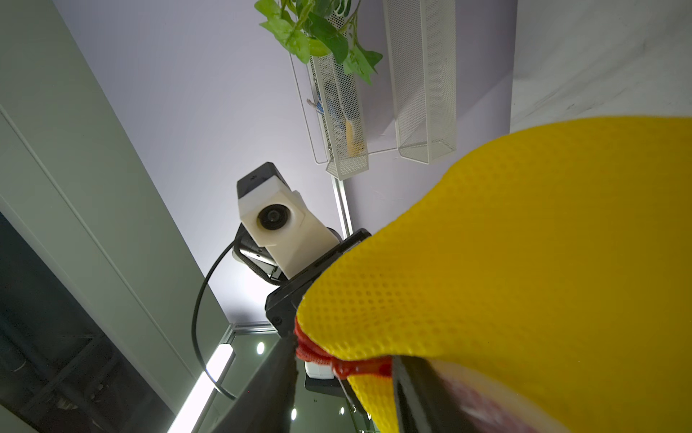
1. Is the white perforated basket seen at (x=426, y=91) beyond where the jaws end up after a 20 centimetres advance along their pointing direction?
Yep.
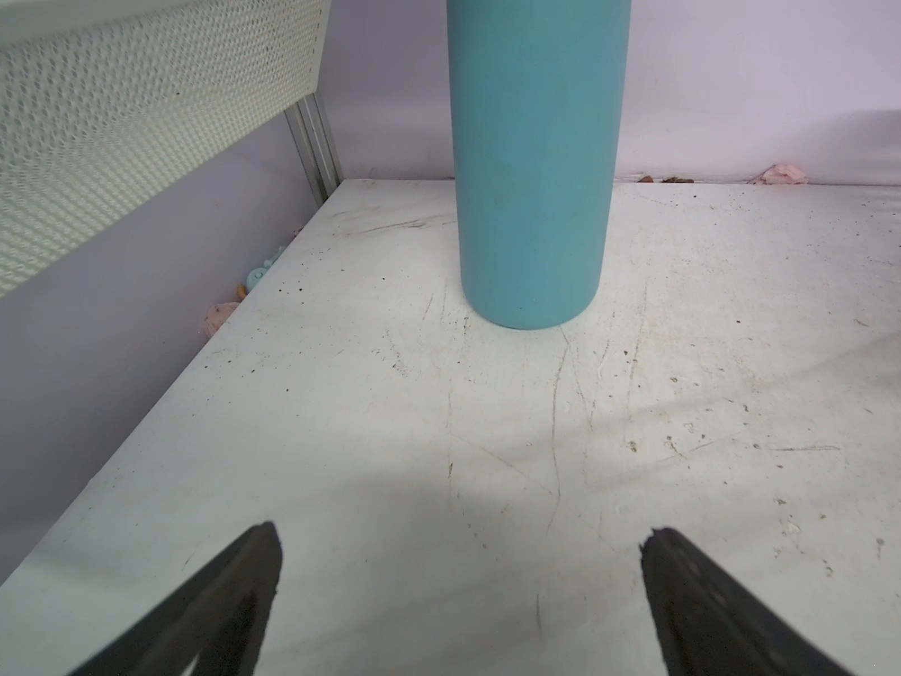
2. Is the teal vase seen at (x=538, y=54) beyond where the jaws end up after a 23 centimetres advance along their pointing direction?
Nope.
